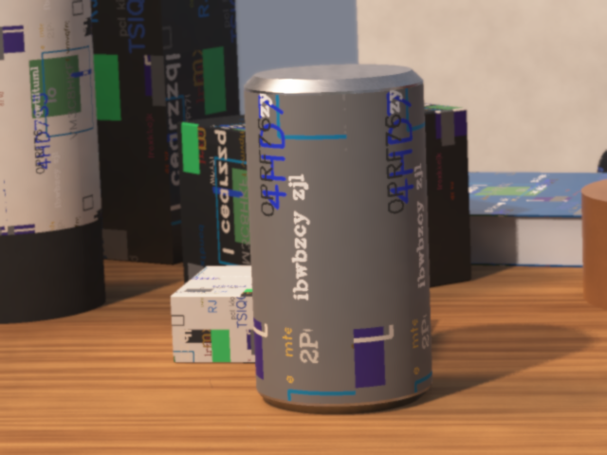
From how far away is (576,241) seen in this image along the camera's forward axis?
1.11 m

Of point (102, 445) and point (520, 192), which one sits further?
point (520, 192)

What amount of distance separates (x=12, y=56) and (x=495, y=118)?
47.29 inches

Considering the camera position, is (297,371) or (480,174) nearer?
(297,371)

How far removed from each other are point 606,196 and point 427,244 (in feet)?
0.60

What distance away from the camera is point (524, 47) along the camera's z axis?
216.0cm

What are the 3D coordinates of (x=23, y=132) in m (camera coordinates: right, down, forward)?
(-0.123, -0.042, 1.020)

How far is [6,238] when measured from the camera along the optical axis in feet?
3.36

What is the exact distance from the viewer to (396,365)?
841 mm

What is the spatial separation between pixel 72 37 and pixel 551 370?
276 mm

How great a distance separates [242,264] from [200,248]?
0.04m

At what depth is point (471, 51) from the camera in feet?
7.11

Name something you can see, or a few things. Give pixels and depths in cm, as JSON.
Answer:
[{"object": "can", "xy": [339, 237], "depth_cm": 82.7}]

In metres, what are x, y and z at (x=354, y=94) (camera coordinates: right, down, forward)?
(0.018, -0.047, 0.820)

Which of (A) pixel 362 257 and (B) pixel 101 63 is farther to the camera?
(B) pixel 101 63

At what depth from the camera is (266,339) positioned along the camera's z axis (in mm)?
850

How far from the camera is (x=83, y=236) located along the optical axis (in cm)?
104.6

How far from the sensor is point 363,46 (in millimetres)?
2180
